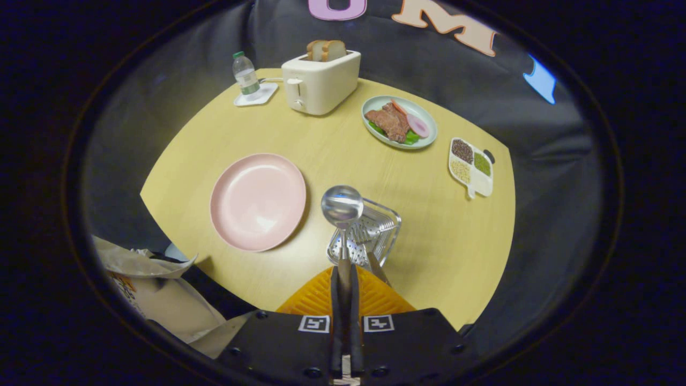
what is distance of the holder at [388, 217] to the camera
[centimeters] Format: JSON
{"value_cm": 32.4}
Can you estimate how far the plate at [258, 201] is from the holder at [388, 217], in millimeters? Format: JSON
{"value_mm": 260}
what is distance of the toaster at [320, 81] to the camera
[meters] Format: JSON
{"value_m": 0.289}
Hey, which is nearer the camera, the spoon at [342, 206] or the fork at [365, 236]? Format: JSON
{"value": "spoon"}
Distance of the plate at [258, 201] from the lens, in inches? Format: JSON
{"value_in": 12.6}
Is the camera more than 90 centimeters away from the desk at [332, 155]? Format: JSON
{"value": false}
